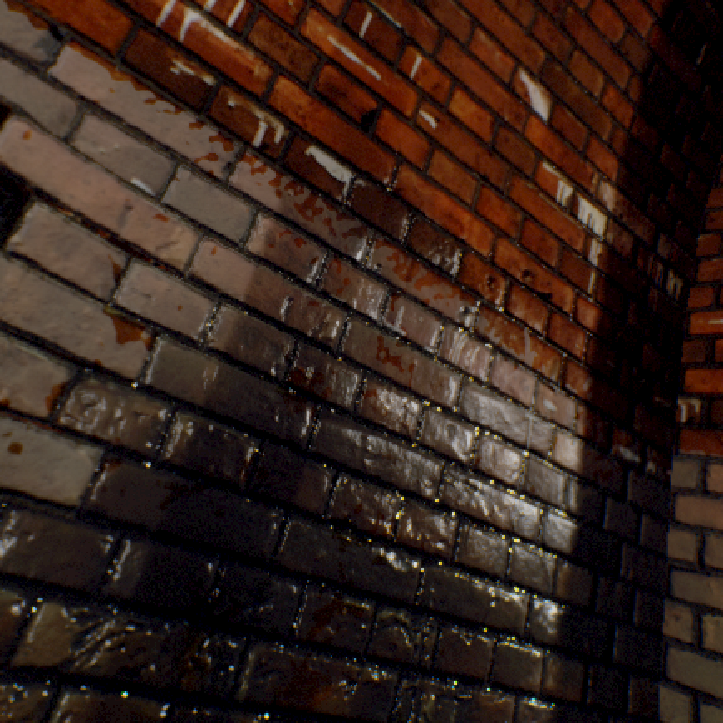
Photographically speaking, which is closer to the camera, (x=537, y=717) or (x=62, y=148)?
(x=62, y=148)

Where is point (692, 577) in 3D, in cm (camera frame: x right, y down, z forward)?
(83, 53, 149)

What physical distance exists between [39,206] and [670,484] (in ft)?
5.53

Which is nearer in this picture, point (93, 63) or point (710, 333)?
point (93, 63)

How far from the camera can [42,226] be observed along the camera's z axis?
2.25 feet

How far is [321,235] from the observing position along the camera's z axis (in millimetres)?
989

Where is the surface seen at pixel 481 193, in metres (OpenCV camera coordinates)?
(0.28, -0.40, 1.25)

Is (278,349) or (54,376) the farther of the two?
(278,349)

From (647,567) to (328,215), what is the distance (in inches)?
48.4

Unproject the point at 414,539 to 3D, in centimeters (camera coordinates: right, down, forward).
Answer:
(9, 33, 106)

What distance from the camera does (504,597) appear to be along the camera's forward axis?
1.19 m

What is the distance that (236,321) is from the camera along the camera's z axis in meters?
0.88

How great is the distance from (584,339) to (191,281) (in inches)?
41.2

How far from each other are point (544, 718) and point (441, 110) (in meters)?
1.32

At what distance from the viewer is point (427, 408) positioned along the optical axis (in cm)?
111

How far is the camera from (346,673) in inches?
37.5

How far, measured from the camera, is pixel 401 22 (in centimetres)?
112

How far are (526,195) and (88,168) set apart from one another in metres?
1.03

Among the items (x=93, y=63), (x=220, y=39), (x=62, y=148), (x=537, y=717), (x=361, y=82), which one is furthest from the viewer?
(x=537, y=717)

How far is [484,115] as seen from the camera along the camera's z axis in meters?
1.27

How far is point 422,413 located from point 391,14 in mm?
873

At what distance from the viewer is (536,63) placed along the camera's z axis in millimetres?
1374

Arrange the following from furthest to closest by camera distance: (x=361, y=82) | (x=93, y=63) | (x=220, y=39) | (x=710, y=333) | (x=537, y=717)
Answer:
(x=710, y=333) > (x=537, y=717) > (x=361, y=82) > (x=220, y=39) > (x=93, y=63)
